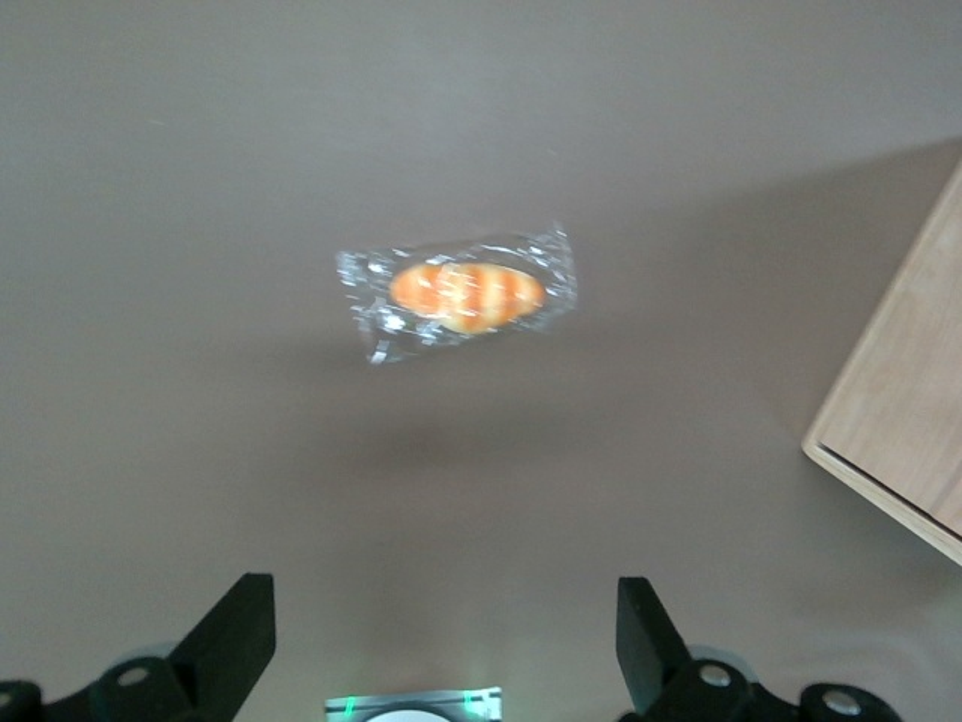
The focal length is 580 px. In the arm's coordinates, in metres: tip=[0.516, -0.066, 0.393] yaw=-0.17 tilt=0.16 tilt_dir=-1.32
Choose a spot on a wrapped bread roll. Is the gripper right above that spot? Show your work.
Wrapped bread roll: pixel (460, 294)
Spot straight below the gripper: (441, 307)
Offset right in the image ≈ 0.016 m
Offset up in the image ≈ 0.012 m
Image right, in the arm's axes = (cos(yaw), sin(yaw)) = (cos(-0.17), sin(-0.17)) = (0.986, -0.169)
Image up, in the arm's axes = (-sin(yaw), cos(yaw)) = (0.169, 0.986)
Move = offset right × image right + offset up × image up = 0.016 × (0.986, -0.169) + 0.012 × (0.169, 0.986) = (0.018, 0.009) m
New position = tip + move = (0.516, -0.066) + (0.018, 0.009) = (0.534, -0.057) m
Length of the move = √(0.018² + 0.009²) = 0.02012 m
Lined up (within 0.02 m)? 0.02012 ≥ 0.02, so no
